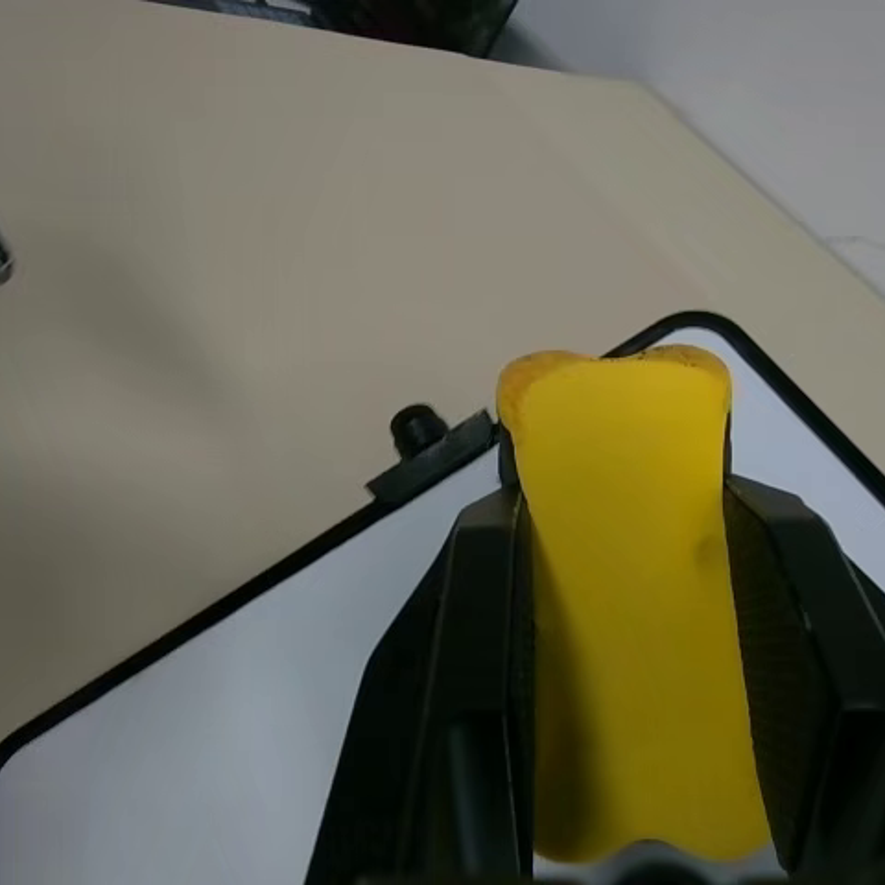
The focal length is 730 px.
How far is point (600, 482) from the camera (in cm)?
9.7
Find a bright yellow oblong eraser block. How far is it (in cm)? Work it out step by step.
Position in the image: (633, 592)
Edges: (613, 359), (654, 838)
Size in pixels = sqrt((654 - 613)^2 + (838 - 359)^2) = 481 px
True size: about 6.2 cm
Distance from the camera = focal length * true size / size in pixels = 730 * 6.2 / 481 = 9.4 cm
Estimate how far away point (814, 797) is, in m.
0.067
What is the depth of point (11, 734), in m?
0.156
